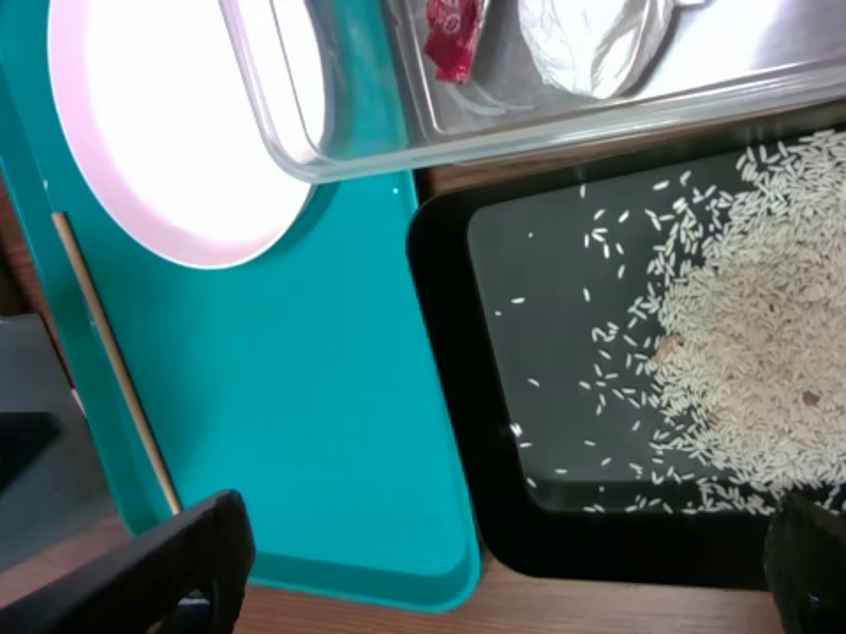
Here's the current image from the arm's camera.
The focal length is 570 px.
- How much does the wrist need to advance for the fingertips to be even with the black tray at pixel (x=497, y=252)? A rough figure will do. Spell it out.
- nineteen centimetres
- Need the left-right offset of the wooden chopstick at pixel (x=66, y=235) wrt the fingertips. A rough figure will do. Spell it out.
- left by thirty centimetres
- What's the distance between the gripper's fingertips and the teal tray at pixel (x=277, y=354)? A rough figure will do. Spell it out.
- twenty-nine centimetres
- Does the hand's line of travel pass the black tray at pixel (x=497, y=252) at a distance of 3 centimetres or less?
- yes
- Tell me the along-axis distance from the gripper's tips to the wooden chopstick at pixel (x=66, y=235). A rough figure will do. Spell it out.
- thirty centimetres
